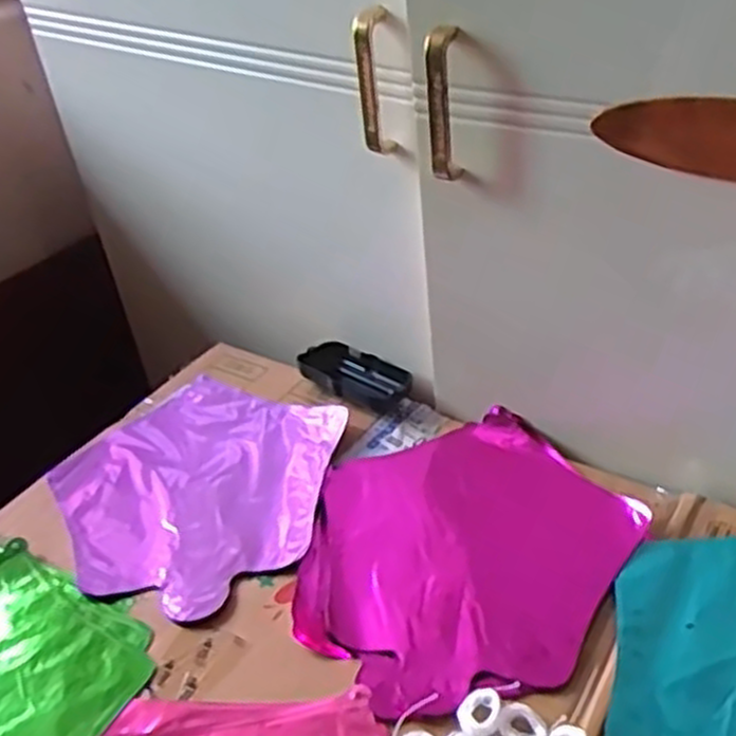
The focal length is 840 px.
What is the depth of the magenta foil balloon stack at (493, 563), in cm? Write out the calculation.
Edge pixels: (314, 523), (651, 523)
True size ≈ 24.0 cm
Size in pixels = 651 - 314 = 337 px
Depth = focal length · true size / size in pixels = 840 · 24.0 / 337 = 59.8 cm
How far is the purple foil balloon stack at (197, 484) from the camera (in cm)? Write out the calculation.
Edge pixels: (75, 580), (348, 410)
True size ≈ 25.3 cm
Size in pixels = √((348 - 75)² + (580 - 410)²) = 322 px
Depth = focal length · true size / size in pixels = 840 · 25.3 / 322 = 66.0 cm
